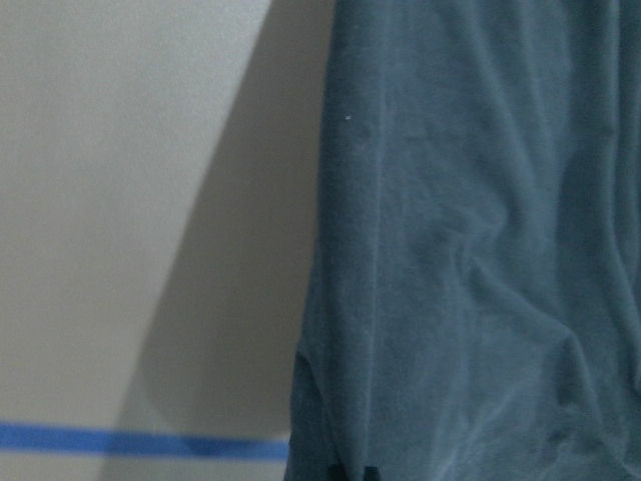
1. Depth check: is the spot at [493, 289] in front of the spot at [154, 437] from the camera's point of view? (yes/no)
No.
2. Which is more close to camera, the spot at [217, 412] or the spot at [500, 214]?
spot at [217, 412]
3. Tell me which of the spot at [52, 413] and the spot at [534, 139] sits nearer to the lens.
spot at [52, 413]
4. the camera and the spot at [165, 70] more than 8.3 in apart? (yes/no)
No.
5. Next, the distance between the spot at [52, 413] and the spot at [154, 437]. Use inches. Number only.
1.5
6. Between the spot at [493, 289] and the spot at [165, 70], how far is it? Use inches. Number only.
6.6
